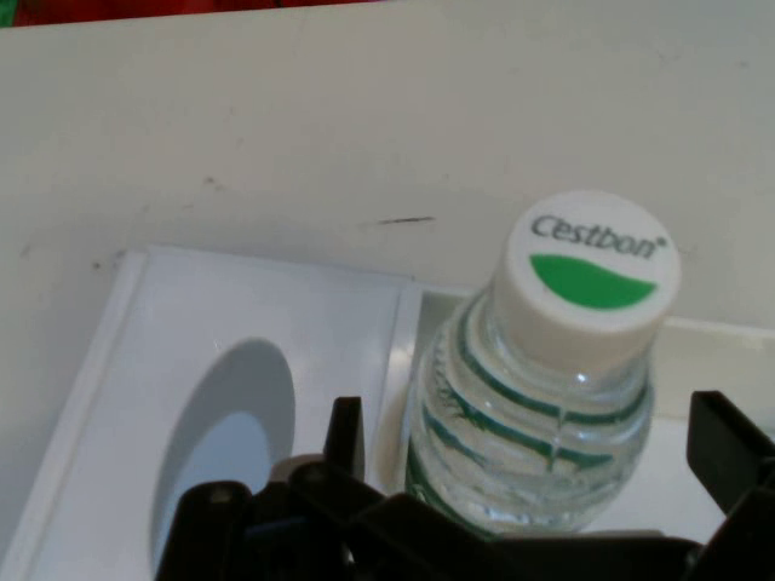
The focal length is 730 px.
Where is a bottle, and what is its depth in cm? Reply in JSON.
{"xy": [530, 400], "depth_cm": 15.7}
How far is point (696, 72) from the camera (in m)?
0.426
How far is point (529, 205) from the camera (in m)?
0.380
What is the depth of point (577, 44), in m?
0.439
